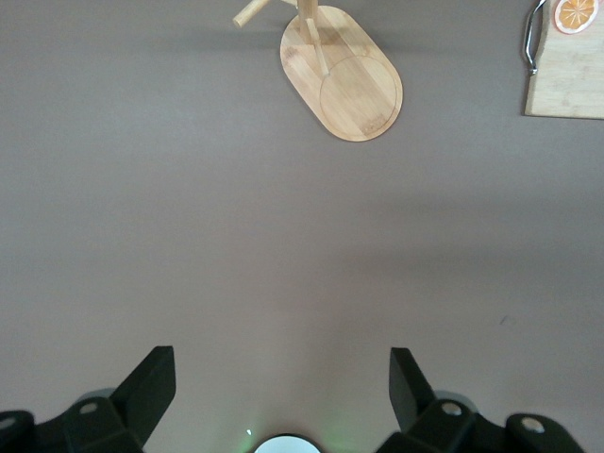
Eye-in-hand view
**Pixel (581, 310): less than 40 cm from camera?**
No

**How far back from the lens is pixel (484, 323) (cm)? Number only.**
65.2

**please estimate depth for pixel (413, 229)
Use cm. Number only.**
62.0

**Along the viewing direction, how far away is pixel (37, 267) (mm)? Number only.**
648

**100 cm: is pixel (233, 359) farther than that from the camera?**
No

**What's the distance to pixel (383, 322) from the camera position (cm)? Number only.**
65.5

